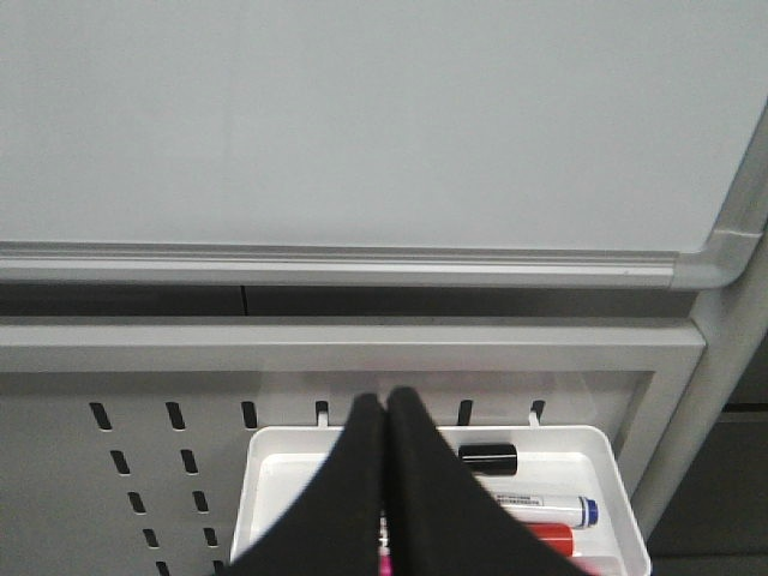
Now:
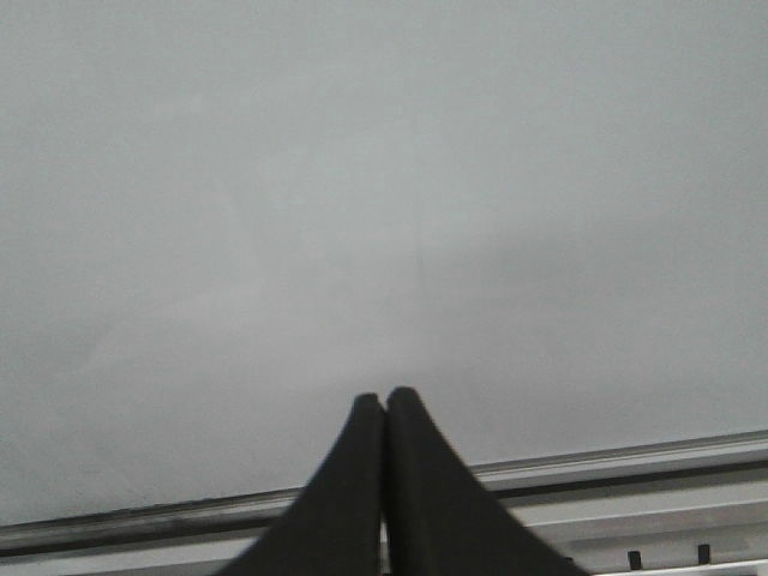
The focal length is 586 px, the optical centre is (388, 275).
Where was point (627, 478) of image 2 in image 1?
[407, 302]
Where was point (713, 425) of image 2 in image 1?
[512, 234]
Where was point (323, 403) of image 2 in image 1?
[29, 93]
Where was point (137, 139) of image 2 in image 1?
out of view
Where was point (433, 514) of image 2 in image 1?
on the gripper
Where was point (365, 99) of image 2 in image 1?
out of view
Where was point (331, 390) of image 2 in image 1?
[44, 71]
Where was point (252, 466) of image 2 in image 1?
out of view
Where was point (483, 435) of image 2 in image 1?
[252, 197]
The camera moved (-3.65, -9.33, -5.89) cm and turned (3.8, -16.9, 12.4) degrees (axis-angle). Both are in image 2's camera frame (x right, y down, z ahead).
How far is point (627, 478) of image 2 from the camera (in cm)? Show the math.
In image 1: (407, 302)
Lens distortion: small
Without the rotation = (407, 302) rotated by (-3.8, 16.9, -12.4) degrees = (596, 319)
Shift in y = 319 − 478 = -159 px
Pixels from centre = 319 − 275 = 44 px
Depth = (focal length × move down − pixels from centre × move ahead) ÷ shift = (586 × (-9.33) − 44 × (-5.89)) ÷ (-159) = (-5467.38 − (-259.16)) ÷ (-159) = -5208.22 ÷ (-159) = 32.8 cm
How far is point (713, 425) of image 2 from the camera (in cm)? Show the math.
In image 1: (512, 234)
Lens distortion: small
Without the rotation = (512, 234) rotated by (-3.8, 16.9, -12.4) degrees = (699, 222)
Shift in y = 222 − 425 = -203 px
Pixels from centre = 222 − 275 = -53 px
Depth = (focal length × move down − pixels from centre × move ahead) ÷ shift = (586 × (-9.33) − (-53) × (-5.89)) ÷ (-203) = (-5467.38 − 312.17) ÷ (-203) = -5779.55 ÷ (-203) = 28.5 cm
